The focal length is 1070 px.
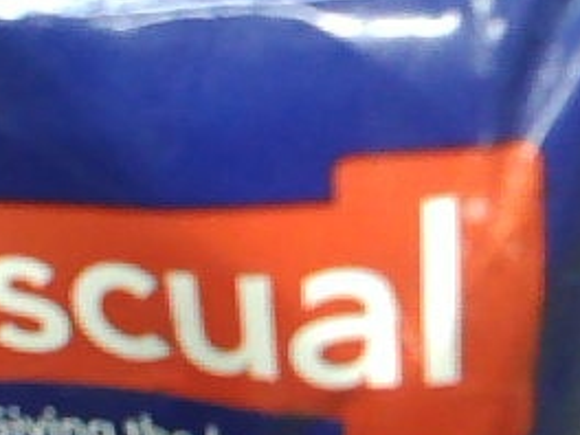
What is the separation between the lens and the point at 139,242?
0.198ft

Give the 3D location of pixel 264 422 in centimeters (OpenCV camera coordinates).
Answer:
(-0.2, 1.3, 6.6)

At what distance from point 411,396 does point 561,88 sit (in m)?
0.019

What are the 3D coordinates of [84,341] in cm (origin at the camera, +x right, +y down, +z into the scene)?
(-1.2, 0.7, 6.3)

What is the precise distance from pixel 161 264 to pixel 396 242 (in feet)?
0.043

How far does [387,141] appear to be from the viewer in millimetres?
58

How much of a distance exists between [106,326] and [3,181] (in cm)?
1.1

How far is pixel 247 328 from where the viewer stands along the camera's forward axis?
0.063 metres

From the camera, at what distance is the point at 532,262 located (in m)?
0.062

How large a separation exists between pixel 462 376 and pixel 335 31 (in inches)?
0.85

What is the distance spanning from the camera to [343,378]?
0.210 feet

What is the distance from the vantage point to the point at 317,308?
0.204ft

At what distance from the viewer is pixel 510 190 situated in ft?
0.196

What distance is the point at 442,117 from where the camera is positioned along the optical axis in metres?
0.058

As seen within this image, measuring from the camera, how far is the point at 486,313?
0.063 m

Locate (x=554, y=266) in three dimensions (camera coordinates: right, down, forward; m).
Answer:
(0.015, 0.003, 0.063)
